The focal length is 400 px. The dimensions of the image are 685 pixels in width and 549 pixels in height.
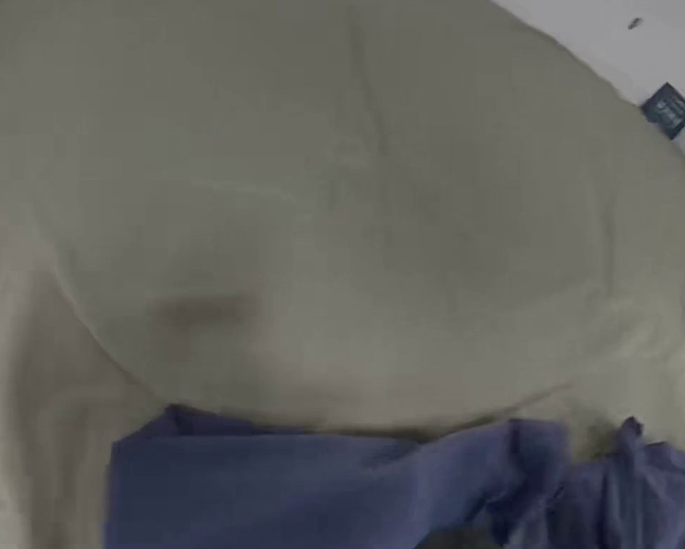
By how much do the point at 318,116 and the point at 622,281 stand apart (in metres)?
0.311

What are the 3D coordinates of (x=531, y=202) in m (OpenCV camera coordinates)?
(0.161, -0.069, 0.327)

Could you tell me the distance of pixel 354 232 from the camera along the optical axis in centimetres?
24.1

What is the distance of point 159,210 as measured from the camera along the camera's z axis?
20.8 centimetres

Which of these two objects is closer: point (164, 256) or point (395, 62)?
point (164, 256)

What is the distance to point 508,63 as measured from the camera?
516mm

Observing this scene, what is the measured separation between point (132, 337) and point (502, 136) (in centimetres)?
35.8

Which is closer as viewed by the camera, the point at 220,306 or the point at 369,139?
the point at 220,306

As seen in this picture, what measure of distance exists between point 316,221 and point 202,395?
4.53 inches

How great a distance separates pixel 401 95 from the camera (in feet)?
1.122

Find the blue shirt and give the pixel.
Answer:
(282, 520)

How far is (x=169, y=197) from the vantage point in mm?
214

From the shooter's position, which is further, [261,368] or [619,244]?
[619,244]

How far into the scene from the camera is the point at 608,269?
12.82 inches

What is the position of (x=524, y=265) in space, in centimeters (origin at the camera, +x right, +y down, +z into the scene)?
(13.3, -1.0, 27.9)

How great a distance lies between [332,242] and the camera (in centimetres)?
23.2

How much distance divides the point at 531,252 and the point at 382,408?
0.185 m

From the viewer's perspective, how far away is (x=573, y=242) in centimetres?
32.3
